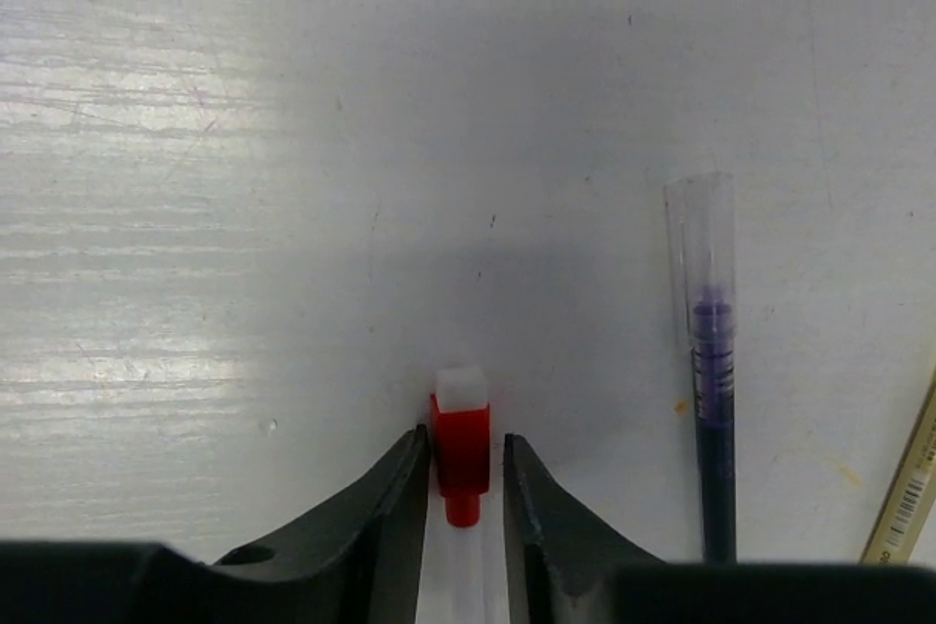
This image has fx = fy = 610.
gap between jaw tips and the red cap at (464, 430) (cm)? 0.9
